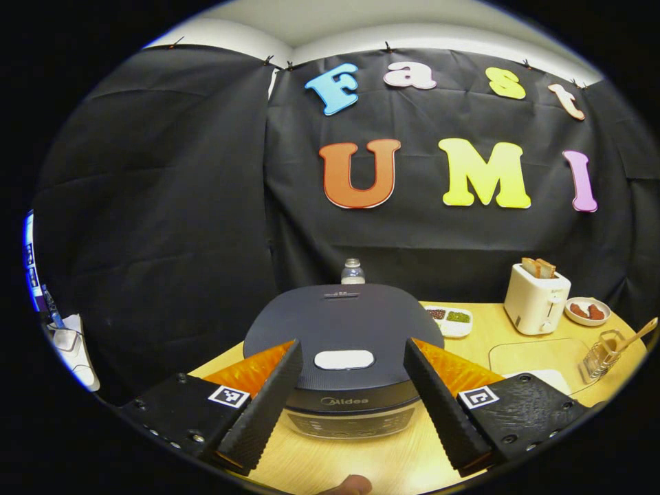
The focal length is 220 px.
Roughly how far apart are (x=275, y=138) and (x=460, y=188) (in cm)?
79.0

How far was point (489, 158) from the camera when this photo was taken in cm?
57.5

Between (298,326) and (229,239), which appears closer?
(298,326)

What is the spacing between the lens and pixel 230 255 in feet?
2.558

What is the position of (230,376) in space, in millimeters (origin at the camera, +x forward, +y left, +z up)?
(90, 57, -78)

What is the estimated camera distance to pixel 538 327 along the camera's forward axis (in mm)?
293

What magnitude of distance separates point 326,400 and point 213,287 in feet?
2.425

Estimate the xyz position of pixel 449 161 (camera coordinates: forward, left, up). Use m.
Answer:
(0.638, -0.412, 0.355)

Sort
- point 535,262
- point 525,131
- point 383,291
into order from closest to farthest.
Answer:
point 383,291 < point 535,262 < point 525,131

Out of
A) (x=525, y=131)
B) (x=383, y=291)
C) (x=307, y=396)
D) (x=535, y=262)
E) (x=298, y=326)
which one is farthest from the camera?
(x=525, y=131)

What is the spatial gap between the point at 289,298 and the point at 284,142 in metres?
0.806

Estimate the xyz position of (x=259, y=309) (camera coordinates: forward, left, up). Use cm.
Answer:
(87.2, 30.9, -29.4)

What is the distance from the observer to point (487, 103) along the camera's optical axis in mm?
517

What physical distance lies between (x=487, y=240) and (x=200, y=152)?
1103mm

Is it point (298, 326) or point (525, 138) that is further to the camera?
point (525, 138)

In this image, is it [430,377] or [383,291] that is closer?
[430,377]

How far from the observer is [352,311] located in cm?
24.2

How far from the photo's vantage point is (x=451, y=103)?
0.586 meters

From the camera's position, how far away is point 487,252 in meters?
0.620

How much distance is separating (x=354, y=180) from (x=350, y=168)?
56 millimetres

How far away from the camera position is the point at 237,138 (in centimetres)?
73.5

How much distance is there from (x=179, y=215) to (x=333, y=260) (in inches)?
23.92

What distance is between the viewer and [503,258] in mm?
596
